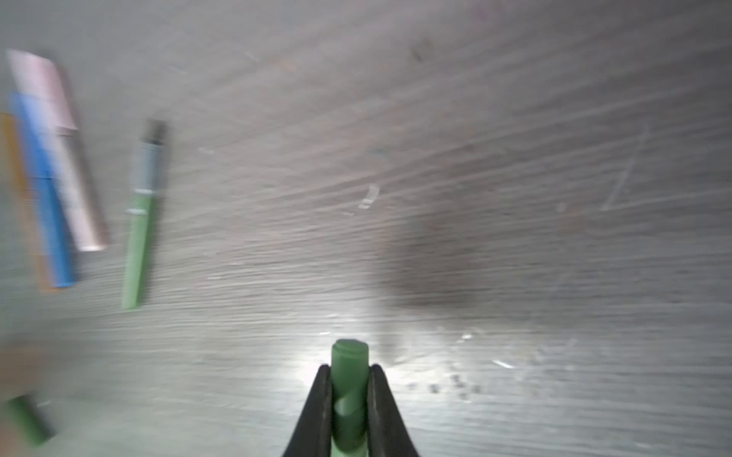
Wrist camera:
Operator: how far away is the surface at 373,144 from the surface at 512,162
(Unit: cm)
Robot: Approximately 5.8 cm.
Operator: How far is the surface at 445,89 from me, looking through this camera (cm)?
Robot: Its depth is about 10.6 cm.
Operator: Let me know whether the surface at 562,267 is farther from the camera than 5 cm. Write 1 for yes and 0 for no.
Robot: 1
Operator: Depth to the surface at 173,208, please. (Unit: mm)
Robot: That's 169 mm.
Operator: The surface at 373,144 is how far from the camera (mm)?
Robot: I'd estimate 119 mm.
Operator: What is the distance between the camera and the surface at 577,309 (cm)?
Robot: The surface at 577,309 sits about 9.9 cm away.
